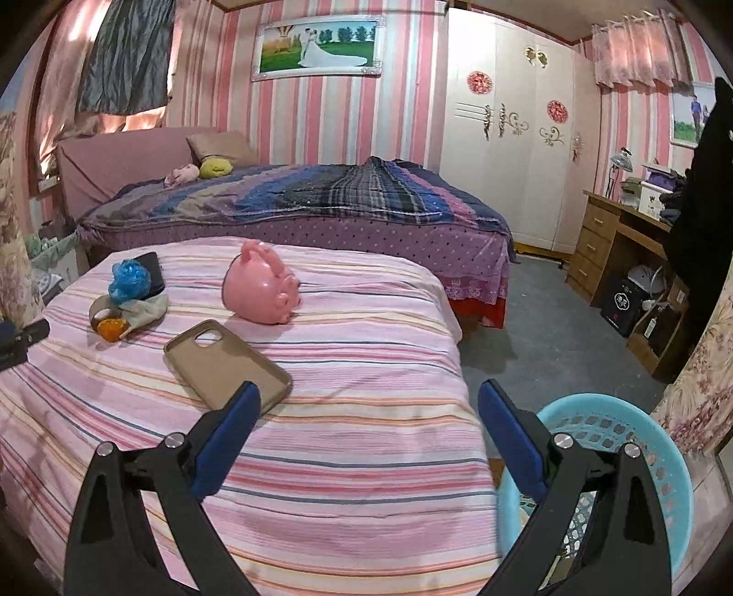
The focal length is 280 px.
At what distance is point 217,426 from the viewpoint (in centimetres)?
7.5

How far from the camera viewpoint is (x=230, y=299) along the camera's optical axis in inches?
11.09

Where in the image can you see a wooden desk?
(614, 243)

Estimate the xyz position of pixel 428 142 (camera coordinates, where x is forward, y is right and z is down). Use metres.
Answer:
(2.401, 0.593, -1.546)

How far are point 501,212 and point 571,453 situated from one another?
95.95 inches

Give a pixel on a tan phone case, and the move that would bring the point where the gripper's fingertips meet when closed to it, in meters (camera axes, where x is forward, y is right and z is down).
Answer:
[225, 362], offset (0.115, -0.139, 0.023)

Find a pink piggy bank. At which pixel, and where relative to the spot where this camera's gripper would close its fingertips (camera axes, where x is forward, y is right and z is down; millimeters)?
(261, 289), offset (148, -110, -48)

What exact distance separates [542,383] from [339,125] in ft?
8.753

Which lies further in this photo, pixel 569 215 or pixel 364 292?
pixel 569 215

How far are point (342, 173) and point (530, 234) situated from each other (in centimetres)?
171.5

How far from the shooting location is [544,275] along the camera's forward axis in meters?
1.858

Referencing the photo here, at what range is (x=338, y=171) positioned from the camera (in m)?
1.677

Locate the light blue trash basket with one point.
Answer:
[642, 440]

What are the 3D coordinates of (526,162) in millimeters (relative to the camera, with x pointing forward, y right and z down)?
(1867, 1318, -1152)

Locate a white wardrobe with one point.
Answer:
(513, 138)

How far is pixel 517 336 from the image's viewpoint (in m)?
1.160

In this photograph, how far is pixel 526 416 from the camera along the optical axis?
0.259 ft

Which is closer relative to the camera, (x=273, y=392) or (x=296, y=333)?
(x=273, y=392)

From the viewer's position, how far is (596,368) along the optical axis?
95.8 centimetres

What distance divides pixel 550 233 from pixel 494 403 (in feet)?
8.777

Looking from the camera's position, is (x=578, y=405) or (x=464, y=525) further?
(x=578, y=405)

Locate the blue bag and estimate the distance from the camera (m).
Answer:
(129, 280), 0.272 m

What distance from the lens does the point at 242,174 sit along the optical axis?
1617mm
